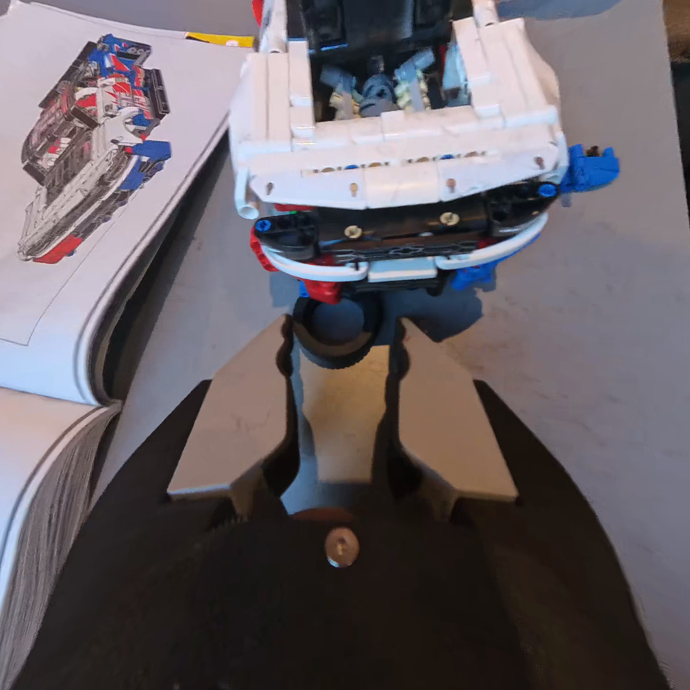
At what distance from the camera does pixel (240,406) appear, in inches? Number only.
3.2
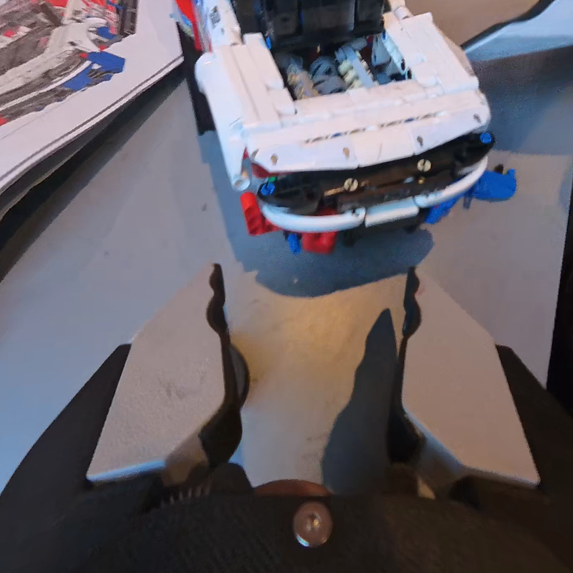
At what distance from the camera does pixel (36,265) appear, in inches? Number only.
7.3
